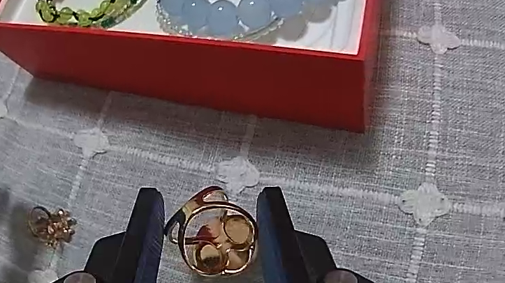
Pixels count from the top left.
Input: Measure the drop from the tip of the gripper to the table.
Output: I'd estimate 0.034 metres.
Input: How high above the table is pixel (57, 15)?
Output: It's 0.041 metres up.
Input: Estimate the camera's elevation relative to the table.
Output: It's 0.160 metres up.
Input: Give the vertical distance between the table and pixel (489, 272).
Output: It's 0.000 metres up.
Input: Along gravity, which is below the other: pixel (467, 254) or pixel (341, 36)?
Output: It's pixel (467, 254).
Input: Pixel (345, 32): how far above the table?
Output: Its height is 0.040 metres.
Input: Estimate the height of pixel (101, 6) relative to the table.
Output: It's 0.039 metres up.
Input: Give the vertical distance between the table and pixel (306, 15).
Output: It's 0.040 metres up.
